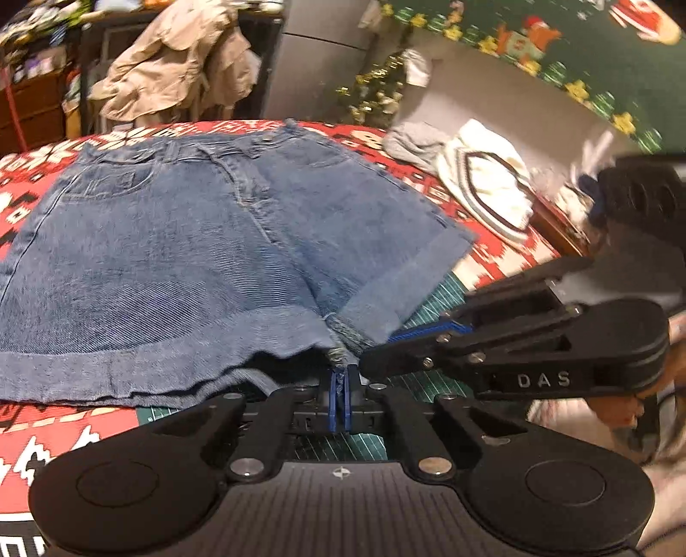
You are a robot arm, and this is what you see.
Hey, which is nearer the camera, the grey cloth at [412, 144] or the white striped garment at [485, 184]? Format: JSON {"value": "white striped garment"}
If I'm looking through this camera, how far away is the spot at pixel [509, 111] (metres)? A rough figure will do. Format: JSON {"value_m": 0.89}
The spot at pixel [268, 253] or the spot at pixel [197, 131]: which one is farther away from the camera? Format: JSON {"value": "spot at pixel [197, 131]"}
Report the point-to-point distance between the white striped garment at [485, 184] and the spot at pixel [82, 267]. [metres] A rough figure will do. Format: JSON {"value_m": 0.49}
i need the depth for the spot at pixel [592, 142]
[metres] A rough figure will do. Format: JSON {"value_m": 0.62}
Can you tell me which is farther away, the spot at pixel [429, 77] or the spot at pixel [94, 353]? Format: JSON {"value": "spot at pixel [429, 77]"}
